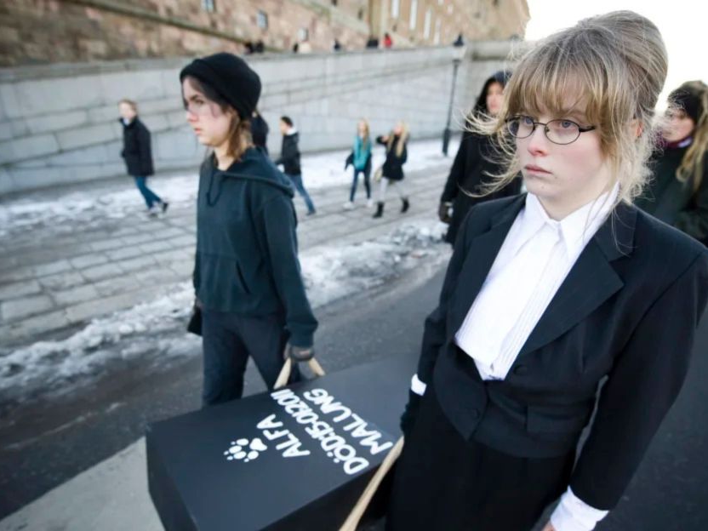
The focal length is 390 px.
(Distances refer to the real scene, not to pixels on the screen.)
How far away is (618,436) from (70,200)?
9.00 meters

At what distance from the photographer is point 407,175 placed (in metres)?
11.3

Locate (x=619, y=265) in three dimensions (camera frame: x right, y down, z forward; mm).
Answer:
(609, 1, 890)

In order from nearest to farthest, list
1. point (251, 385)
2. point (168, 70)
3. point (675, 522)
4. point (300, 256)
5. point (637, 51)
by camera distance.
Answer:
point (637, 51) → point (675, 522) → point (251, 385) → point (300, 256) → point (168, 70)

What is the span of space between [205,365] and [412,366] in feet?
3.57

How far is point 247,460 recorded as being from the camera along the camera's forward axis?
1348 millimetres

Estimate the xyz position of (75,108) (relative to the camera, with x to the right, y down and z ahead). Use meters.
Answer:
(-6.06, -3.42, 8.61)

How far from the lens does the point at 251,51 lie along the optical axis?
15691mm

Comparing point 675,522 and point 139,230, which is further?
point 139,230

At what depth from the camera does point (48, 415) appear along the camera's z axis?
2556 mm

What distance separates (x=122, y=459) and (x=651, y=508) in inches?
115

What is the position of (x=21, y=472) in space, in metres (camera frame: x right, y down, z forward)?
(-1.84, 1.15, 2.20)

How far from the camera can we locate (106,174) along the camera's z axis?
30.8 ft

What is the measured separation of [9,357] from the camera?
3.02m

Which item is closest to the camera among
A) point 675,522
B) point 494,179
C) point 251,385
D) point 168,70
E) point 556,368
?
point 556,368

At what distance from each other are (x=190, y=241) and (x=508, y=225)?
534cm

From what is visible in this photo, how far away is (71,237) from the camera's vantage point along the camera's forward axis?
5.63 metres

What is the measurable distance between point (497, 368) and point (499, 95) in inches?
104

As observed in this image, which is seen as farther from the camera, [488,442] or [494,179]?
[494,179]

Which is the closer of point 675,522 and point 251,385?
point 675,522

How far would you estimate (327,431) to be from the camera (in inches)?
59.1

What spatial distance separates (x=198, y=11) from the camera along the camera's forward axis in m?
14.8

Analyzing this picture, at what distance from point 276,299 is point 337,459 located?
0.82 meters
